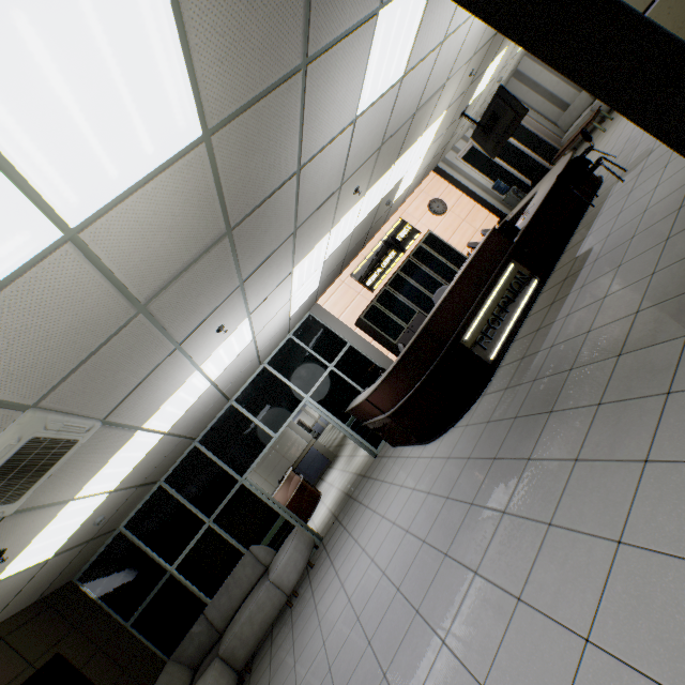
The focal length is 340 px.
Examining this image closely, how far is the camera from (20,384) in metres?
2.20

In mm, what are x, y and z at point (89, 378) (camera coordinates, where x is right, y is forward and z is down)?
(-2035, 2754, 288)

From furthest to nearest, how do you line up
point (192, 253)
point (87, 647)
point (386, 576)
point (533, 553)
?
point (87, 647), point (386, 576), point (192, 253), point (533, 553)

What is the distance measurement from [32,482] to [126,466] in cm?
190

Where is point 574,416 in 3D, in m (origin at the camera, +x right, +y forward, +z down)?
(1.87, 2.77, 0.60)

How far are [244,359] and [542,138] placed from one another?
1296 cm

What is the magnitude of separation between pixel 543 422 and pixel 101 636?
23.9 ft

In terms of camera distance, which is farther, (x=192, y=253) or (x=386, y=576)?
(x=386, y=576)

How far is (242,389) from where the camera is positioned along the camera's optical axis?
24.8 feet

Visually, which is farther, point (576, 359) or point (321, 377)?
point (321, 377)

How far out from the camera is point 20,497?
2914mm

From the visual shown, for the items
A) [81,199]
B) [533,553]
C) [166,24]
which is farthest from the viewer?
[533,553]

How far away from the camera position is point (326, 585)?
16.5ft

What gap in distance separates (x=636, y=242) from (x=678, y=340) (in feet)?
6.67

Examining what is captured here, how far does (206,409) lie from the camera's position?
6.25 m

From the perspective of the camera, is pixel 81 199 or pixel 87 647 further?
pixel 87 647

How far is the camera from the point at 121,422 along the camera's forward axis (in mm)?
3729

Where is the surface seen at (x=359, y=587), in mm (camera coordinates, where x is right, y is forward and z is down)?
(198, 4094, 2923)

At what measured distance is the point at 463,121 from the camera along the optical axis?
9578 millimetres

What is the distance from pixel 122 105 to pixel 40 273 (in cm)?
96

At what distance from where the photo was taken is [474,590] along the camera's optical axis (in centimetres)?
246

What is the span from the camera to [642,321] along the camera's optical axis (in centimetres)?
281

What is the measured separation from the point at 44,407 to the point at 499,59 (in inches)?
432
